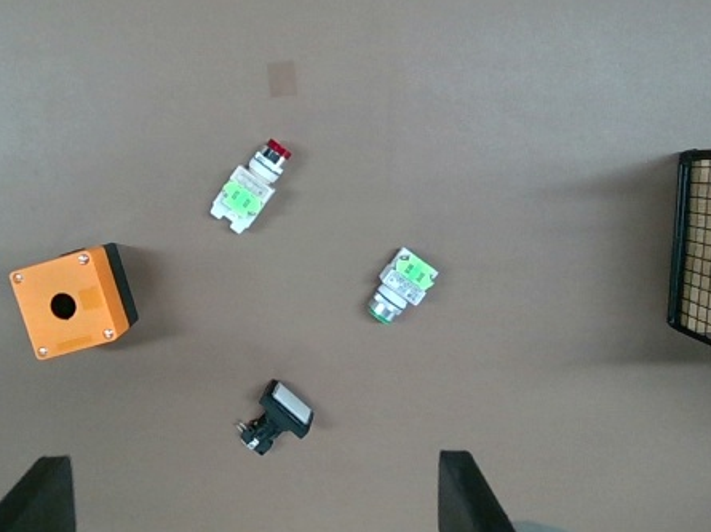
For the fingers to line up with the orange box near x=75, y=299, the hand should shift 16.7 cm to the left.
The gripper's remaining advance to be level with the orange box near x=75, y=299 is 32.4 cm.
